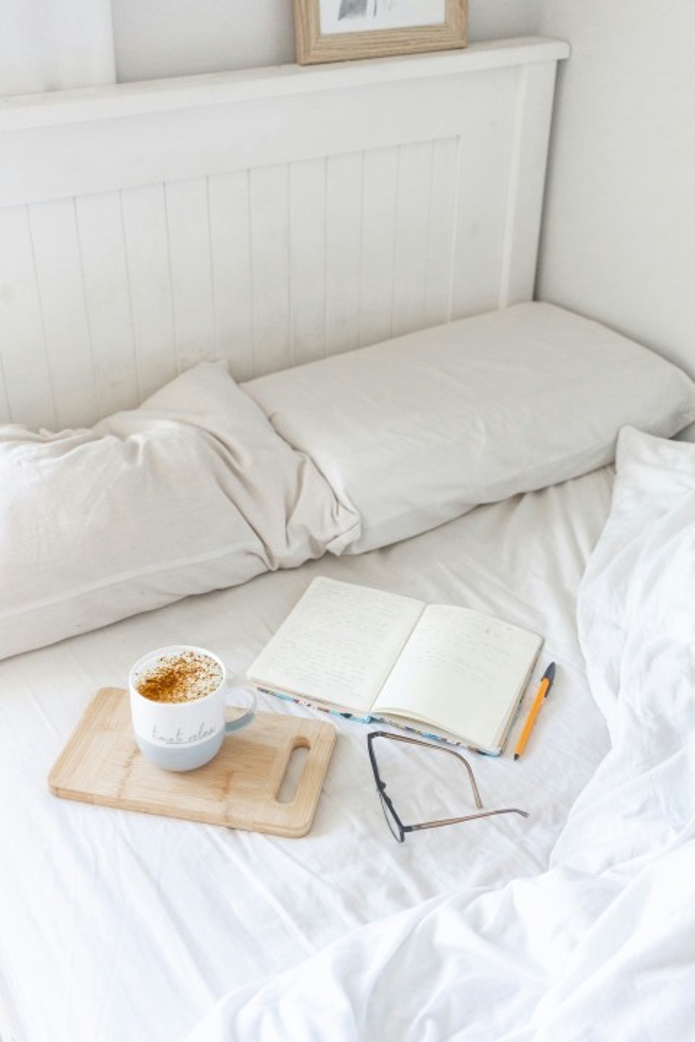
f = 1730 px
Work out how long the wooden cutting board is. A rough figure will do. 0.2 meters.
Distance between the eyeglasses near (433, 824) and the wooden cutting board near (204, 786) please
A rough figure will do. 0.2 meters.
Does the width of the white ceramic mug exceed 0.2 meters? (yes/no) No.
